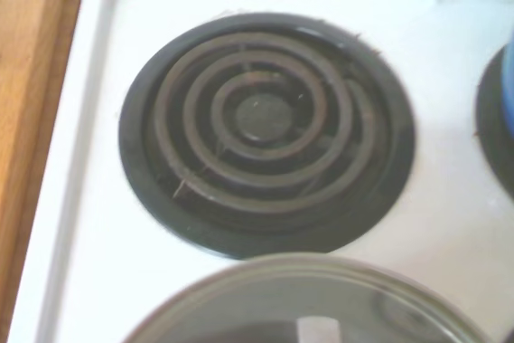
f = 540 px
Q: Does the bare small coil @ column 265, row 126 surpass 200 millimetres in width? (Y/N)
A: N
Q: How far does the camera sit from the bare small coil @ column 265, row 126?
A: approximately 351 millimetres
